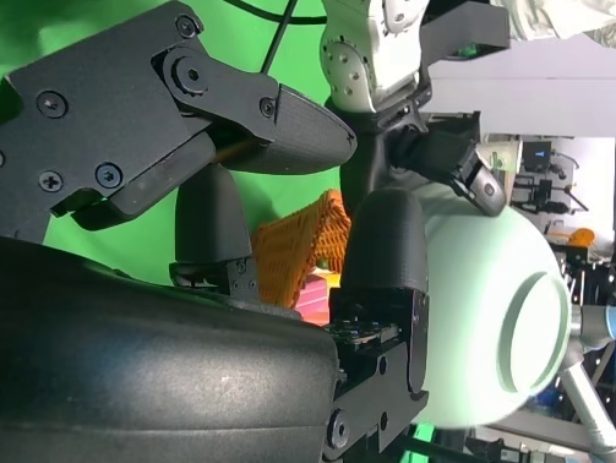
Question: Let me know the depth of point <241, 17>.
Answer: 0.439 m

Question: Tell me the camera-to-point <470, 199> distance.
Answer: 0.314 m

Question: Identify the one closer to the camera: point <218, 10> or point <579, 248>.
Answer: point <218, 10>

